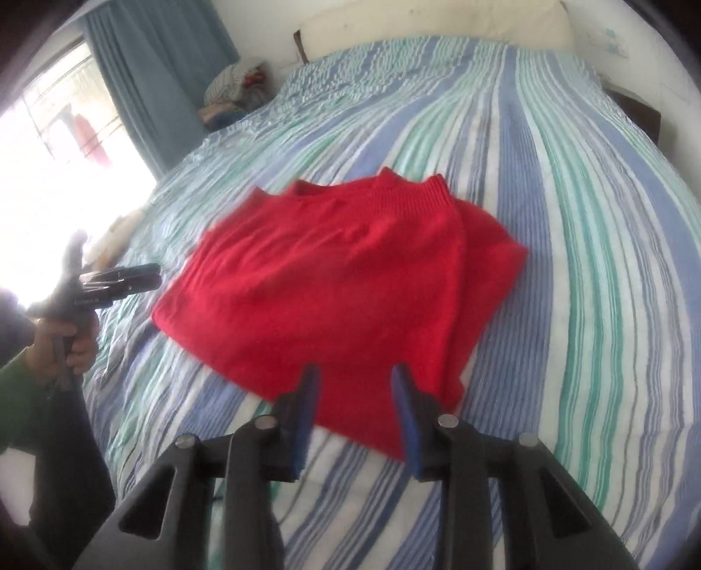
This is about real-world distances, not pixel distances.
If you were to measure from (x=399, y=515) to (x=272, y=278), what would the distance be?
192 mm

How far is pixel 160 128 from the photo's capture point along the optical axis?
3.961 feet

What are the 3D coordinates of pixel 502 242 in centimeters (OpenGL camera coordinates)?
(11.3, 4.4, -18.1)

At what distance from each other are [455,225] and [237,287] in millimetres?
198

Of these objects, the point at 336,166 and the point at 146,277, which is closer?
the point at 146,277

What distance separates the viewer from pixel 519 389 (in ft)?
0.434

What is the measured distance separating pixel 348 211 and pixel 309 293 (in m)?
0.106

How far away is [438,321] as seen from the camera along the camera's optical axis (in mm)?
158

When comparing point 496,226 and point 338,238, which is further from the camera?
point 338,238

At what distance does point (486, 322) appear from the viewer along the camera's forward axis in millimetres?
158

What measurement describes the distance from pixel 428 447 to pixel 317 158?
429 millimetres

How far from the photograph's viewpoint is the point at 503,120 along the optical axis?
0.309 m

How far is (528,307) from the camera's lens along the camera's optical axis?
0.158 m

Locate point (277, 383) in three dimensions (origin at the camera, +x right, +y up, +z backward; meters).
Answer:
(-0.051, -0.056, -0.169)

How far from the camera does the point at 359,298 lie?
0.192 metres

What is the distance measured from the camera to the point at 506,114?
32.7cm

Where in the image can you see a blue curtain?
(162,75)

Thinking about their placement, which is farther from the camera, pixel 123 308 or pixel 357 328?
pixel 123 308
